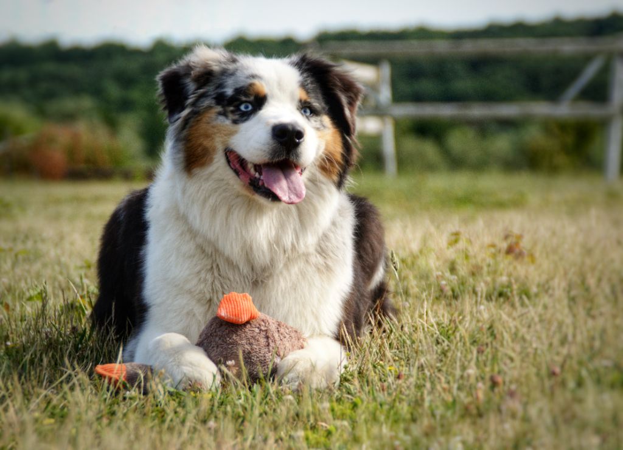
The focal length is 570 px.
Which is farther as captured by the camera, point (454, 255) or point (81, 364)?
point (454, 255)

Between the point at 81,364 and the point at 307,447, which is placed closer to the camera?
the point at 307,447

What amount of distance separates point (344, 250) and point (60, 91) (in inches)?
1027

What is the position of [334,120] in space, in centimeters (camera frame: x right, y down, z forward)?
(14, -61, 329)

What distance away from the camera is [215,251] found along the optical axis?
301cm

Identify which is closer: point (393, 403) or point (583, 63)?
point (393, 403)

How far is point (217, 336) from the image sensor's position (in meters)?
2.58

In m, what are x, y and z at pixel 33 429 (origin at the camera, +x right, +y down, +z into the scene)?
(-0.97, 0.71, 1.98)

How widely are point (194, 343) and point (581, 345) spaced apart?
5.63ft

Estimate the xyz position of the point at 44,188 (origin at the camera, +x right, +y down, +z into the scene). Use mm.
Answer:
(-6889, -935, 14594)

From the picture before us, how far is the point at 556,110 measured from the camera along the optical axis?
38.8ft

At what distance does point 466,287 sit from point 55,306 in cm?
261

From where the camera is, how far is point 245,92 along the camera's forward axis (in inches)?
117

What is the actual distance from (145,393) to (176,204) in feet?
3.49

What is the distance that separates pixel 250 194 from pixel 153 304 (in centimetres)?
75

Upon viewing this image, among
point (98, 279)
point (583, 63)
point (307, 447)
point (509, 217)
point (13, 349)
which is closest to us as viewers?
point (307, 447)

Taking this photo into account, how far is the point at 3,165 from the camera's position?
17922 millimetres

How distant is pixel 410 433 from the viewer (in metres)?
1.98

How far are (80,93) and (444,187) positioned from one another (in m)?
20.1

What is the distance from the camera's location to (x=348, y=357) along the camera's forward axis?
2.86m

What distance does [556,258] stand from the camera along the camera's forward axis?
4.34m

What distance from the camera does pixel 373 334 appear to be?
10.3ft

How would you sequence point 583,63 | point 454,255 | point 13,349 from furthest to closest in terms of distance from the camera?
point 583,63 > point 454,255 > point 13,349
